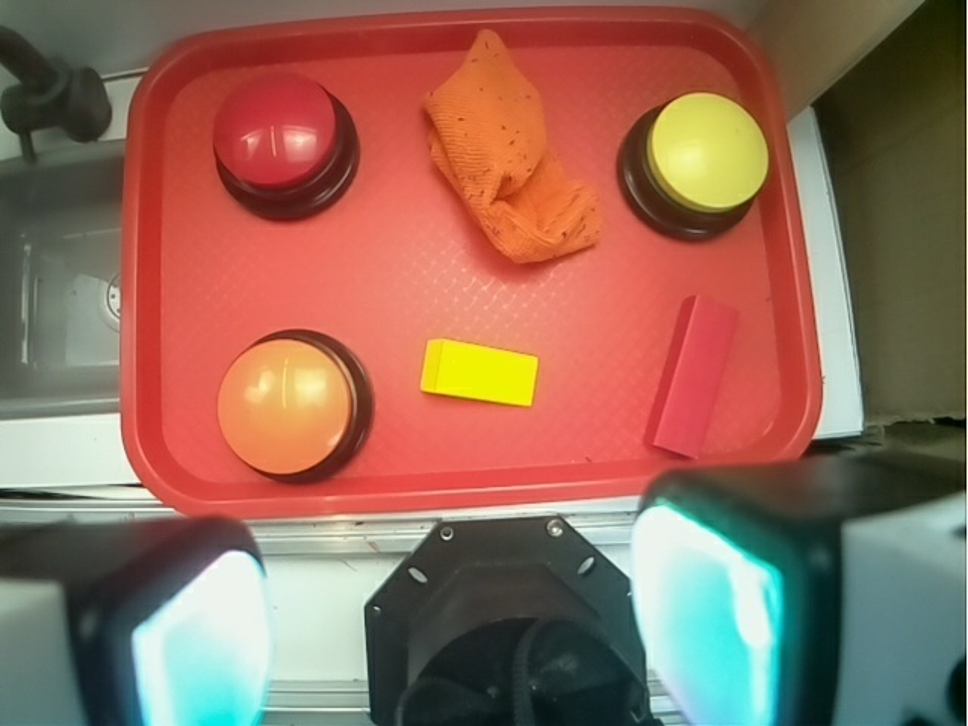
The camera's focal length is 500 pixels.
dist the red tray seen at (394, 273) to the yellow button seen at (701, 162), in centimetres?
Around 18.9 centimetres, point to point.
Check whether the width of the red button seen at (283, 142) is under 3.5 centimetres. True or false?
False
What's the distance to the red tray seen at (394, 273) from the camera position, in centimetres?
Its depth is about 30.4 centimetres.
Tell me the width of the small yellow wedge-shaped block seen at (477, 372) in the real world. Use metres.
Around 0.031 metres, I'd say.
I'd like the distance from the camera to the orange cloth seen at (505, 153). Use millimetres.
That's 275 millimetres.
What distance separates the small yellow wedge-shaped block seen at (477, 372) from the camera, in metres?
Roughly 0.287 metres from the viewpoint.
